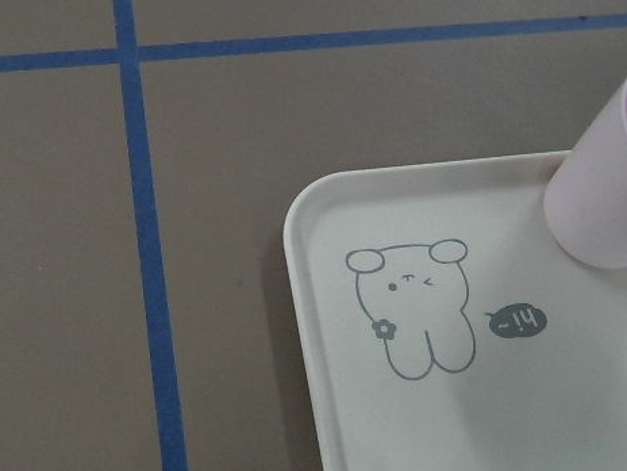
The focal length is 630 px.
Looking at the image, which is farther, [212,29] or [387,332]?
[212,29]

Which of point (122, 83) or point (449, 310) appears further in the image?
point (122, 83)

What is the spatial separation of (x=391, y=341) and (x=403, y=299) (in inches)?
0.83

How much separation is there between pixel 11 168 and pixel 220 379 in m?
0.140

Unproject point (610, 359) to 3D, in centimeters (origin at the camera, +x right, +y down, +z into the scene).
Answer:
(13.7, 5.7, 29.6)

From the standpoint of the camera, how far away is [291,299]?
0.285m

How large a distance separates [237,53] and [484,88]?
0.136 m

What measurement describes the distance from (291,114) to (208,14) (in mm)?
76

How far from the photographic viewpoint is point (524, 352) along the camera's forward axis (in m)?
0.291

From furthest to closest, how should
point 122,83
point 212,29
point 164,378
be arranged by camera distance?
point 212,29 → point 122,83 → point 164,378

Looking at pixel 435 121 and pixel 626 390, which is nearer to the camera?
pixel 626 390

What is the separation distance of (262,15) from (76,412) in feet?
0.740

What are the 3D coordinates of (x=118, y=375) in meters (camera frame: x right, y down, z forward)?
(-0.082, 0.059, 0.261)

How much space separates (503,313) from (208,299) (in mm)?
137

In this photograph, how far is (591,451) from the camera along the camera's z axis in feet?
0.910

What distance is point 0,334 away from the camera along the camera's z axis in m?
0.260

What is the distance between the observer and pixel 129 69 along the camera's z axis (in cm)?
32.0

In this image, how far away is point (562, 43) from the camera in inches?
14.57

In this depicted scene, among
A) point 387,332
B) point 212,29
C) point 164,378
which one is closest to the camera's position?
point 164,378

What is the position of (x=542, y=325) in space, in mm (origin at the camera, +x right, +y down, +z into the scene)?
(107, 42, 298)

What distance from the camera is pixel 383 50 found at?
1.146 ft

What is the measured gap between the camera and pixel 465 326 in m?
0.291

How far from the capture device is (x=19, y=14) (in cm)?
32.4
